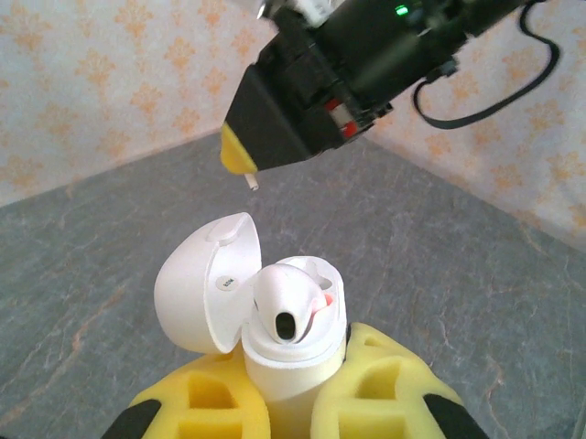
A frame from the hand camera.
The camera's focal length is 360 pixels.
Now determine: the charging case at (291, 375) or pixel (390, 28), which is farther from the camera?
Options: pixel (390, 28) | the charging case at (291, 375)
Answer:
pixel (390, 28)
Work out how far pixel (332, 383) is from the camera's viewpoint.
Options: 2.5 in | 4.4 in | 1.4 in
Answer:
2.5 in
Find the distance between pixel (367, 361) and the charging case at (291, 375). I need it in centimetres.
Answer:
1.7 cm
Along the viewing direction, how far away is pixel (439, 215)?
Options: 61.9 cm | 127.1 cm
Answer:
61.9 cm
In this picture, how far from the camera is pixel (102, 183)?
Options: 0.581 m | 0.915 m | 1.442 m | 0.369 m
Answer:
0.581 m
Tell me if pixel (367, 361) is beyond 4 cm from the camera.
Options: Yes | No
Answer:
Yes
